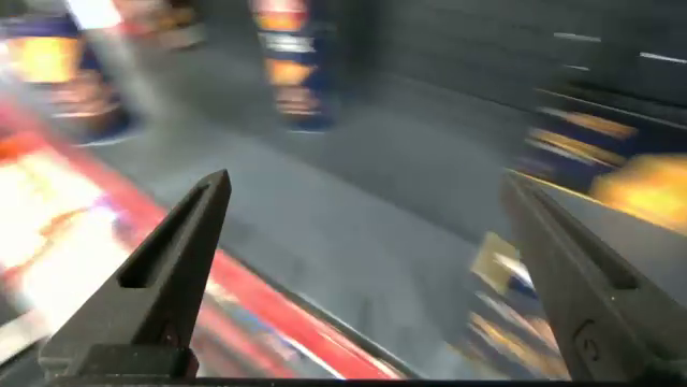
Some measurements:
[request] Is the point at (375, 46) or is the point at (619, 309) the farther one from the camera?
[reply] point at (375, 46)
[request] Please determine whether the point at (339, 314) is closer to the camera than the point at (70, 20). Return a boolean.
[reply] True
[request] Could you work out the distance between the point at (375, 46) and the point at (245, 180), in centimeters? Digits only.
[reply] 23.1
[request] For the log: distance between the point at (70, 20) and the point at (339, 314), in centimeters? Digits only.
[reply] 38.7
